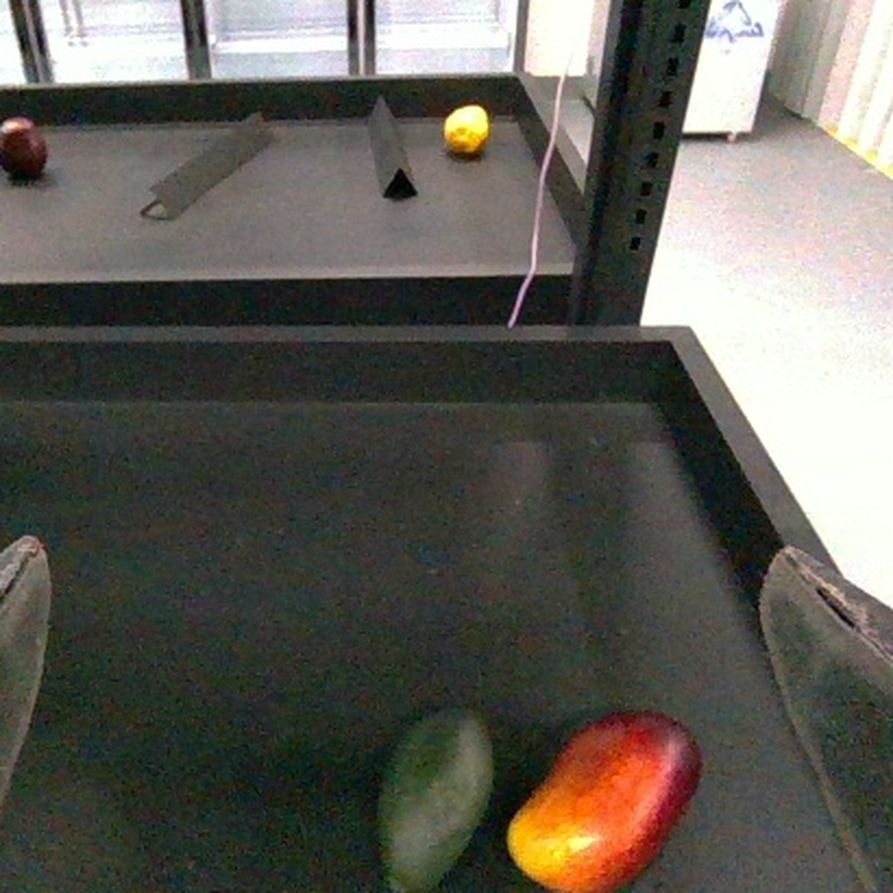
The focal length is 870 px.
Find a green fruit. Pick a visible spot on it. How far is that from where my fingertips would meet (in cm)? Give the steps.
Where the fingertips would meet: at (402, 575), depth: about 10.0 cm
Green fruit: at (434, 800), depth: about 44.4 cm
Forward = object depth - fingertip depth = 44.4 - 10.0 = 34.4 cm
Right of the fingertips: about 4.4 cm
Down from the fingertips: about 19.3 cm
Distance = sqrt(forward^2 + right^2 + down^2) = sqrt(34.4^2 + 4.4^2 + 19.3^2) = 39.7 cm
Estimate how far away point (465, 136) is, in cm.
130.4
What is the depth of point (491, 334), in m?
0.790
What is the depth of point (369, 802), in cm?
48.1
